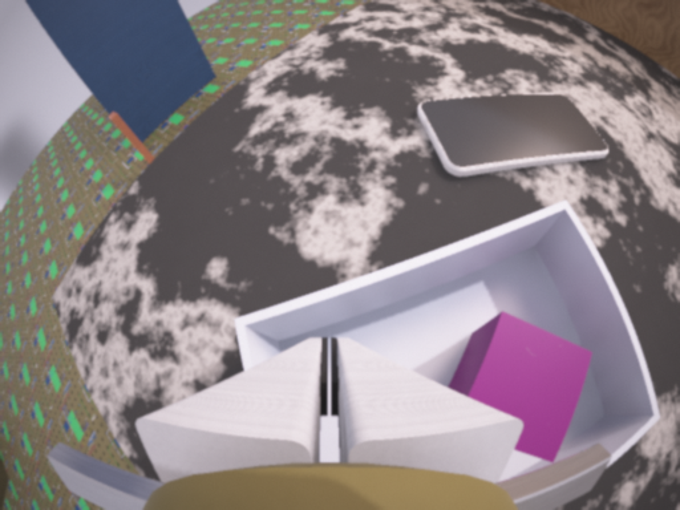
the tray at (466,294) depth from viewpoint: 0.14m
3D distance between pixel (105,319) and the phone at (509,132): 0.33m
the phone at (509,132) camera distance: 0.18m
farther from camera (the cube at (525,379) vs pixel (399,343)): pixel (399,343)
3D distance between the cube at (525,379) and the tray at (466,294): 0.06m
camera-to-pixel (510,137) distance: 0.17m
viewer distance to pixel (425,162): 0.18m
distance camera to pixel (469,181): 0.17m
